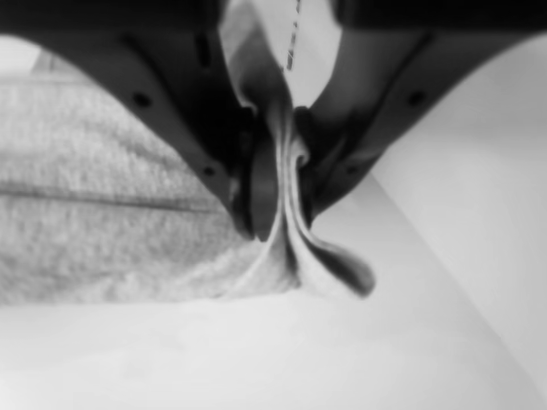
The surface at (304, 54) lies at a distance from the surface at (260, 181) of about 0.499 metres.
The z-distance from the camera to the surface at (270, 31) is 0.478 metres.
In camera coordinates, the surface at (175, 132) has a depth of 0.071 metres.
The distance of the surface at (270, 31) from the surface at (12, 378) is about 0.579 metres.
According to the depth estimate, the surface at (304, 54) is 0.524 metres from the camera.
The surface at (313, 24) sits 0.491 metres from the camera.
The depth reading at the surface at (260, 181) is 0.097 metres.
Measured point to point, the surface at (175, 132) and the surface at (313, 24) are 0.508 metres apart.
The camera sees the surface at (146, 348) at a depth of 0.414 metres.
